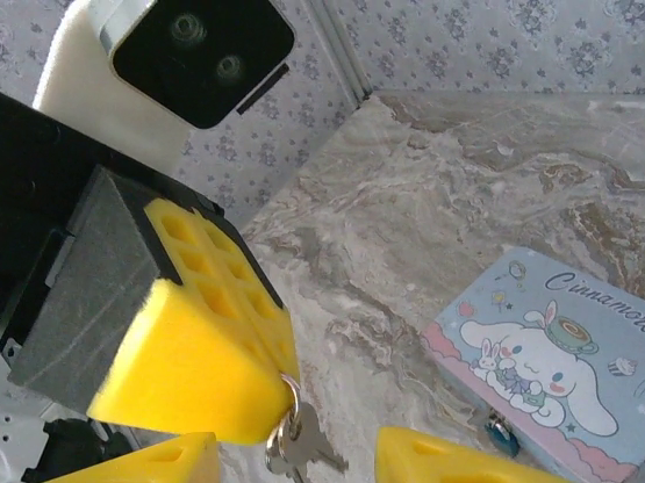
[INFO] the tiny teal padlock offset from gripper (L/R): 6 inches to the right
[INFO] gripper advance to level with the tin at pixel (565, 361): 8 inches
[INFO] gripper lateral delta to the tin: 8 inches to the right
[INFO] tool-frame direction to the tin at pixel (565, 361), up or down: down
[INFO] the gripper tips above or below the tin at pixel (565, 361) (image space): below
